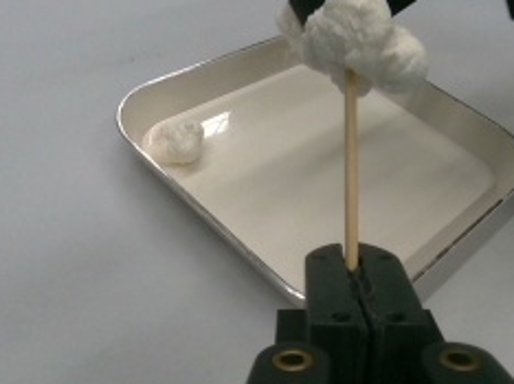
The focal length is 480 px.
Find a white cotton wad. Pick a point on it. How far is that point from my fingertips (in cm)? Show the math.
Where the fingertips would meet: pixel (339, 288), depth ≈ 11.4 cm
White cotton wad: pixel (174, 139), depth ≈ 20.2 cm
Ahead = object depth - fingertip depth = 20.2 - 11.4 = 8.8 cm
Right of the fingertips ≈ -6.2 cm
Down from the fingertips ≈ -5.7 cm
Total distance = √(ahead² + right² + down²) = √(8.8² + (-6.2)² + (-5.7)²) = 12.2 cm
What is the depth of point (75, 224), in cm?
18.7
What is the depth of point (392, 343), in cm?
7.7
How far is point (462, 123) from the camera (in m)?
0.25
